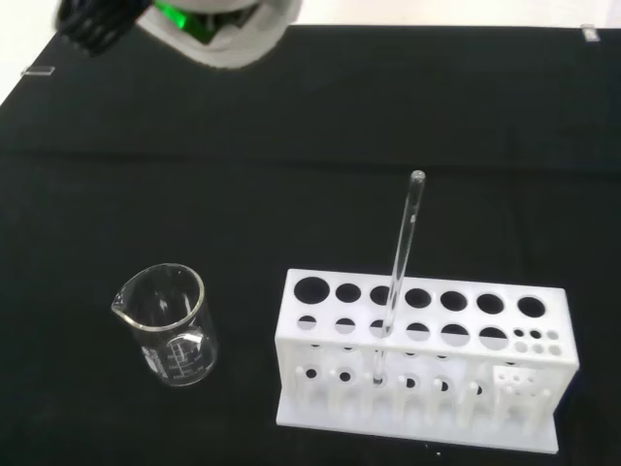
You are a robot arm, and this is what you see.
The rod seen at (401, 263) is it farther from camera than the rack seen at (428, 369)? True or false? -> false
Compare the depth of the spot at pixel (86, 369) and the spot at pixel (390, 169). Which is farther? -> the spot at pixel (390, 169)
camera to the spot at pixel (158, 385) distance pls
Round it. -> 54 centimetres
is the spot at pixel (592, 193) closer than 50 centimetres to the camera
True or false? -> false
